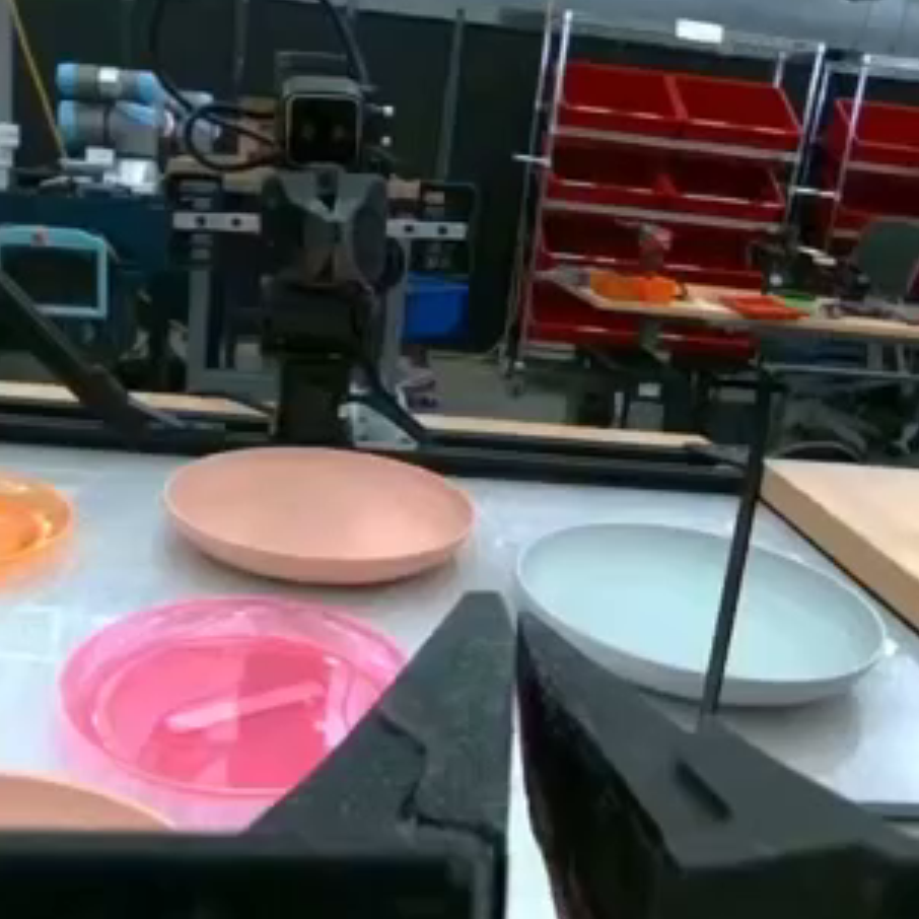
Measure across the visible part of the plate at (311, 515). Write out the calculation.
Physical size: about 18.4 cm
Opposite edges: (171, 515), (473, 515)
Size in pixels = 473 - 171 = 302 px
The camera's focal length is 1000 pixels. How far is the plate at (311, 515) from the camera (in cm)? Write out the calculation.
Distance from the camera = focal length * physical size / size in pixels = 1000 * 18.4 / 302 = 60.9 cm
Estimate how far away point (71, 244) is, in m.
2.60
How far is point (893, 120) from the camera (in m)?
4.28
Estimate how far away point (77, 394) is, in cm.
73.8
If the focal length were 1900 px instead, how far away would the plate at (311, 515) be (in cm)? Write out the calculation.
Distance from the camera = focal length * physical size / size in pixels = 1900 * 18.4 / 302 = 115.8 cm
